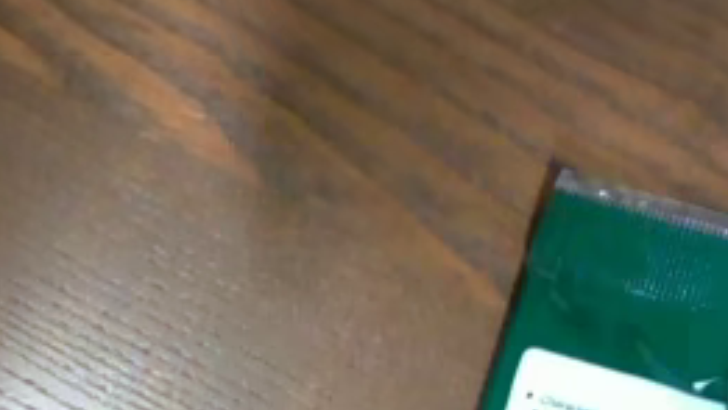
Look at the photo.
Question: What's the z-distance of the spot at (x=715, y=389) from the camera?
Answer: approximately 9.1 in

Question: Is the spot at (x=191, y=319) in excess of 20 in from the lens? True or false?
Answer: false

Question: Give me the depth of the spot at (x=135, y=224).
Answer: approximately 9.0 in

